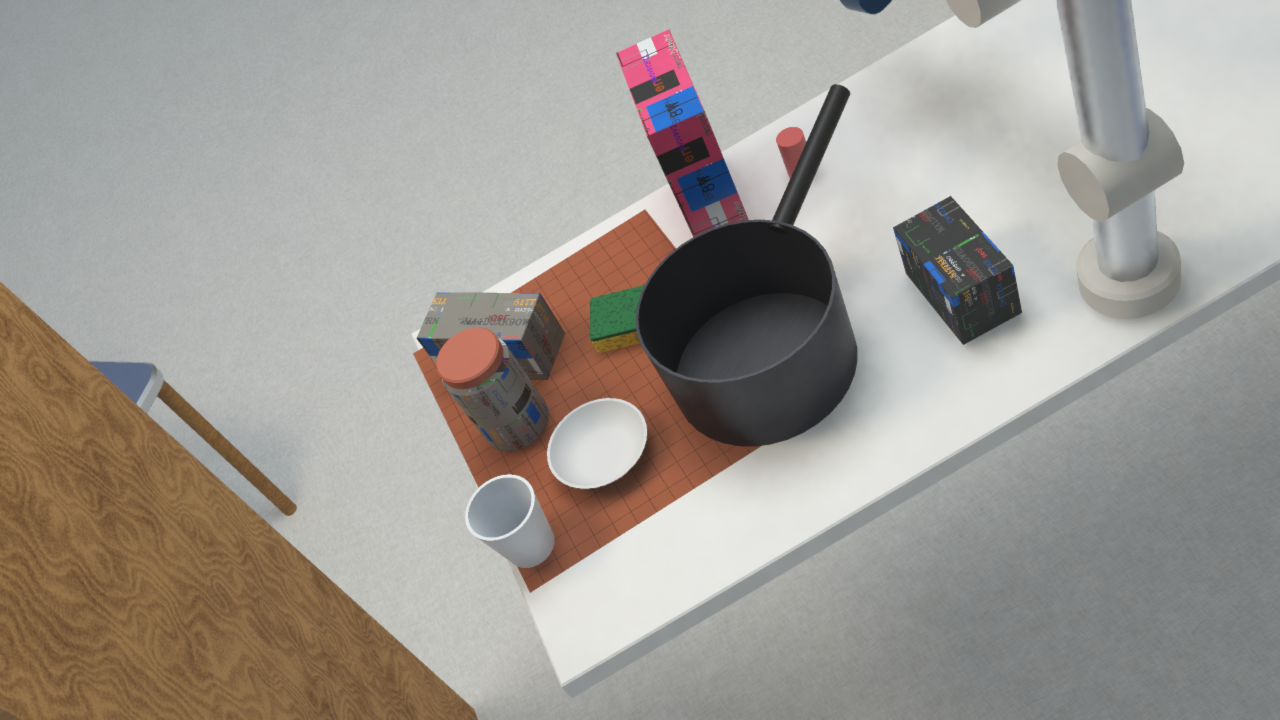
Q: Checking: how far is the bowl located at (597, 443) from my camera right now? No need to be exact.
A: About 1.3 m
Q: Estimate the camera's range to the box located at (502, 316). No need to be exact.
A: About 1.4 m
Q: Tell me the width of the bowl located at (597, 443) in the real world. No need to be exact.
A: About 0.1 m
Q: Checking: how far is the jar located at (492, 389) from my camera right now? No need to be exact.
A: About 1.3 m
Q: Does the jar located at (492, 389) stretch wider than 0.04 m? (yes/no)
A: Yes
